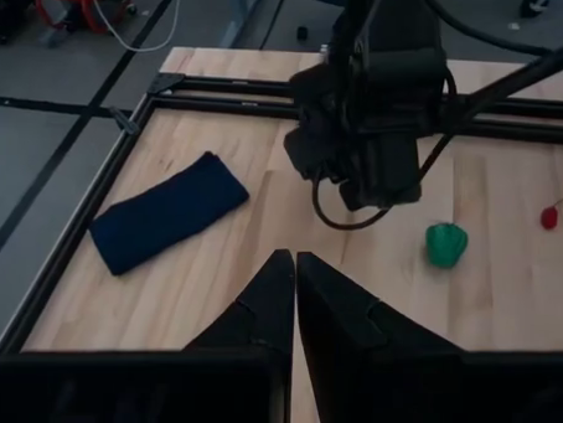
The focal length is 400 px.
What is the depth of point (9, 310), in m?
1.555
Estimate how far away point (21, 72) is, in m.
2.485
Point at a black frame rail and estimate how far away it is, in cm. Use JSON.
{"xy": [509, 120], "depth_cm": 63.5}
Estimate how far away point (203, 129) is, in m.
0.719
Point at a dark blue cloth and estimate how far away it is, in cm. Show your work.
Position in the image: (156, 218)
Edge pixels: (99, 250), (232, 175)
Span in the image = √((232 - 99)² + (250 - 175)²) = 153 px
Real span ≈ 22.3 cm
Distance = focal length · real span / span in the image = 400 · 22.3 / 153 = 58.3 cm
